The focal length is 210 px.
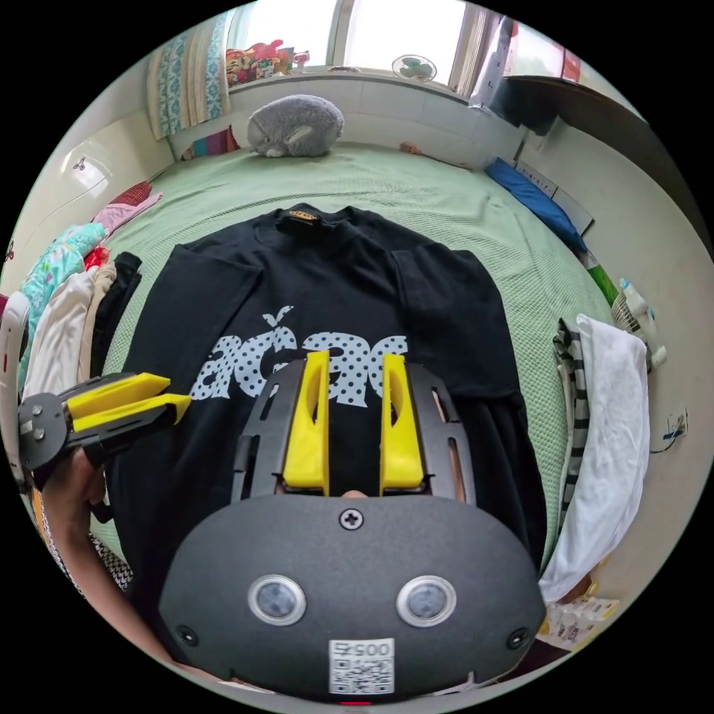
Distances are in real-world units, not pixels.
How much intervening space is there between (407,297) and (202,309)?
0.252 metres

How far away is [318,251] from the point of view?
257 mm

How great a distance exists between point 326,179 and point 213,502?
0.705 metres

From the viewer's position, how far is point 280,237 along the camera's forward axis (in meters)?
0.270

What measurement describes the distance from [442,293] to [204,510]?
342mm

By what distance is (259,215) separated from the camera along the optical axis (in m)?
0.310

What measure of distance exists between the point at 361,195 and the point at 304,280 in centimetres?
33.1

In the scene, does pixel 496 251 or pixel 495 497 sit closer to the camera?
pixel 495 497

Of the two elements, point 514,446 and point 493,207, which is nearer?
point 514,446

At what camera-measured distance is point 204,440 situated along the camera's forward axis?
0.156m

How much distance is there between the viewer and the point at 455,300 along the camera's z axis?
0.722 ft

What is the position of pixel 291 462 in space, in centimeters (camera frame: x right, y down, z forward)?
(-2.3, 3.4, 6.4)

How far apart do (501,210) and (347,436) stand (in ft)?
2.596

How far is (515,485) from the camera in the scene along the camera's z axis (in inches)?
5.69

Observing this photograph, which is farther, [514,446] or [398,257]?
[398,257]

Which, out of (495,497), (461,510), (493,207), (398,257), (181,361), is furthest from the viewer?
(493,207)

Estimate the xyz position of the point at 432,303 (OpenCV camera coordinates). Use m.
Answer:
(0.082, -0.064, 0.215)

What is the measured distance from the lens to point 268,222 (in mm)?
285

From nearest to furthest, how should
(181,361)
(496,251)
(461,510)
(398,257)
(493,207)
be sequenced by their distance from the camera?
1. (461,510)
2. (181,361)
3. (398,257)
4. (496,251)
5. (493,207)

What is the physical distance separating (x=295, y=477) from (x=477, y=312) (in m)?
0.247

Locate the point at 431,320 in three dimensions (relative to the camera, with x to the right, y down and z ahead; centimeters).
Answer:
(7.7, -4.4, 20.8)

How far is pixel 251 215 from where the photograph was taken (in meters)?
0.308

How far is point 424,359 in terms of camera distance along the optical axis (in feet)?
0.656
